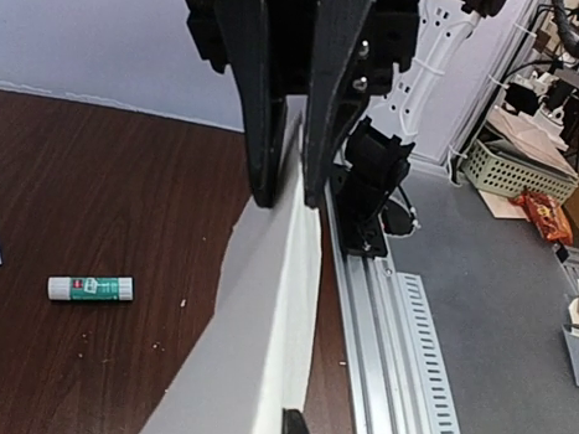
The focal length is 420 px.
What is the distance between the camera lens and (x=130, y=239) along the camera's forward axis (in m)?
0.473

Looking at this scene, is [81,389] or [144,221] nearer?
[81,389]

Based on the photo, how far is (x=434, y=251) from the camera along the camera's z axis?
61.8 centimetres

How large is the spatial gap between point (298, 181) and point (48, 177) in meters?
0.488

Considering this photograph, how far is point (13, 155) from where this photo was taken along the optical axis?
50.9 centimetres

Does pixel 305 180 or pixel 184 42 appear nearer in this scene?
pixel 305 180

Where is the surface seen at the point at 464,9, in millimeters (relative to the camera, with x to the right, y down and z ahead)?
(202, -236, 410)

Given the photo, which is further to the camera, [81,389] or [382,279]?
[382,279]

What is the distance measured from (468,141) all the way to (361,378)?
56.4cm

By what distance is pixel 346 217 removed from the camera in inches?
23.75

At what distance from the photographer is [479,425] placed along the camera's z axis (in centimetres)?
41.0

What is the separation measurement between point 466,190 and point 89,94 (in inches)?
29.89

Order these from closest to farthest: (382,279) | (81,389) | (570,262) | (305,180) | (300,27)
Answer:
(305,180), (300,27), (81,389), (382,279), (570,262)

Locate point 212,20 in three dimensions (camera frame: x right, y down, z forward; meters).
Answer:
(-0.034, -0.087, 0.169)

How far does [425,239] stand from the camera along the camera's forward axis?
0.632m

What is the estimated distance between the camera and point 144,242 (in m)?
0.475

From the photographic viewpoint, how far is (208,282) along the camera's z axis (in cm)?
46.3

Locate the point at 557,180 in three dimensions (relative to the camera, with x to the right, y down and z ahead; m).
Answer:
(0.575, -0.076, 0.770)

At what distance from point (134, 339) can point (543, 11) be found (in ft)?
2.583

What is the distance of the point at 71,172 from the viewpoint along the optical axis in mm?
520

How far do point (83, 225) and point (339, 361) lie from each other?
33.8 cm

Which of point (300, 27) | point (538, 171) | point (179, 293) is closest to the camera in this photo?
point (300, 27)

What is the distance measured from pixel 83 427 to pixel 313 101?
33.6cm
